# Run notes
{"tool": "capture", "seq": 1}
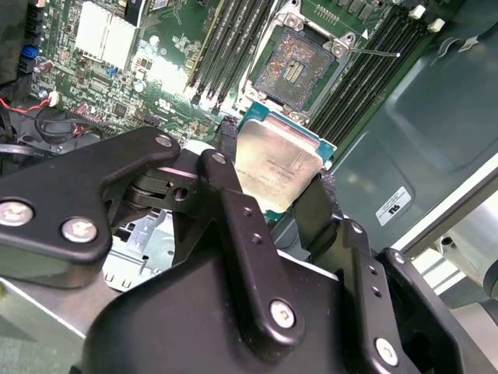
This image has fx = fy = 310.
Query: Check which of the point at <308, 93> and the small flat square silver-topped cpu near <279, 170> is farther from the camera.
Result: The point at <308, 93>.
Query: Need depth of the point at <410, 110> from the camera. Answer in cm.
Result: 25.8 centimeters.
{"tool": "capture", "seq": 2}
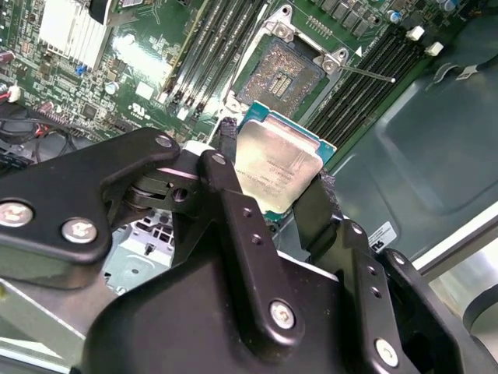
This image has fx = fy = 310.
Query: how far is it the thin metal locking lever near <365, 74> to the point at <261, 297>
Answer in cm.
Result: 23.8 centimeters.
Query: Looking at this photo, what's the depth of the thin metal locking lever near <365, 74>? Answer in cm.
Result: 25.0 centimeters.
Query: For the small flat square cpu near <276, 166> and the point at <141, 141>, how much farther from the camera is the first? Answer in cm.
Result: 4.8 centimeters.
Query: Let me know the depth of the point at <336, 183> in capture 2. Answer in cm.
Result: 28.8 centimeters.
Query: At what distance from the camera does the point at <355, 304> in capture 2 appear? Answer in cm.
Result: 7.8 centimeters.
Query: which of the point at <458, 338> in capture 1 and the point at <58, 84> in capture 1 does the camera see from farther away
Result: The point at <58, 84> in capture 1.
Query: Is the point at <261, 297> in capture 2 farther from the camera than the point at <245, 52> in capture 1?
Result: Nope.
